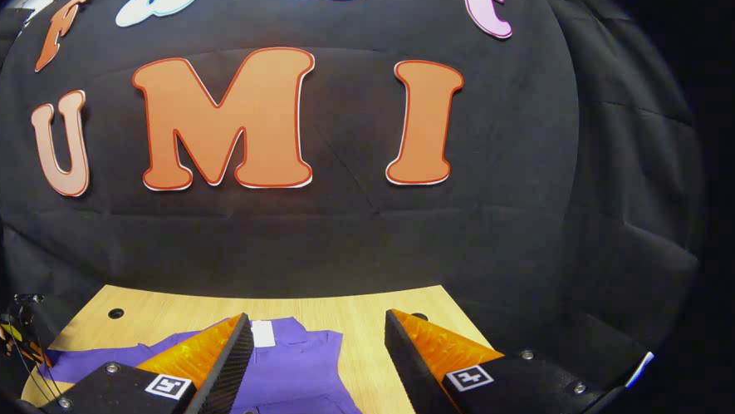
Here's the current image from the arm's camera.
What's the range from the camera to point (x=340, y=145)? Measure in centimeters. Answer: 50.1 centimeters
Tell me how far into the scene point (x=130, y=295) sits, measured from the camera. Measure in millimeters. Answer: 515 millimeters
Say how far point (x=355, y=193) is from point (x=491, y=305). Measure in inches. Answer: 27.4 inches
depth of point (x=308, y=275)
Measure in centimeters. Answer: 64.7 centimeters
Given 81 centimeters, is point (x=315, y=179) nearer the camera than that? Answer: yes
